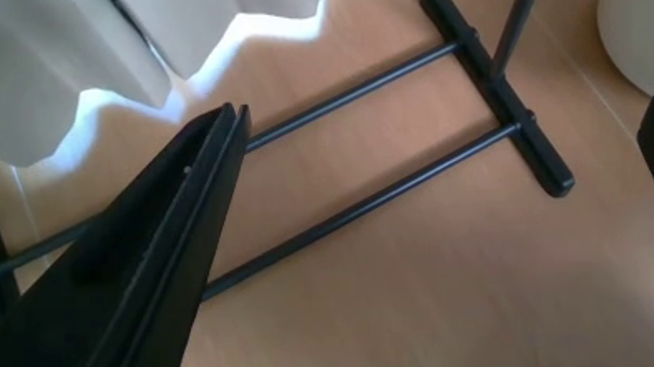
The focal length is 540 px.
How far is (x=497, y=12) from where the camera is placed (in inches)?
34.21

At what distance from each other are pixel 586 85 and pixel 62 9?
72.2cm

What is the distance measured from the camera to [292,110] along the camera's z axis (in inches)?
33.67

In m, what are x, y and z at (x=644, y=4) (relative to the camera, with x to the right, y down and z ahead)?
(0.411, -0.233, 0.645)

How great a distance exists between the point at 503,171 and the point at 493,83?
0.440ft

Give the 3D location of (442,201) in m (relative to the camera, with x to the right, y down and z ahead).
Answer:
(0.167, 0.025, 0.782)

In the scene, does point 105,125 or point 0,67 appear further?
point 105,125

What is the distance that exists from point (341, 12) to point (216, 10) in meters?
0.205

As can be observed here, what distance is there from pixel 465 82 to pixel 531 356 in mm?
412

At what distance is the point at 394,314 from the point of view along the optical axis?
74.6 centimetres

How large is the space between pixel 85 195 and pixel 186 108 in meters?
0.189

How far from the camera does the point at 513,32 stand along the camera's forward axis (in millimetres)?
661

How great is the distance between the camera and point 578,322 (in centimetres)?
70.9

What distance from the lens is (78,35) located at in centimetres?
67.2

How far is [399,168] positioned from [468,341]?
25.9cm

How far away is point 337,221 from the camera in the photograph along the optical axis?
0.781m

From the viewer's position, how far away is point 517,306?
0.727m

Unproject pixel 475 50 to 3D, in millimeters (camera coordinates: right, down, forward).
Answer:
(229, -207, 812)

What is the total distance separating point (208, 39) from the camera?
0.842m
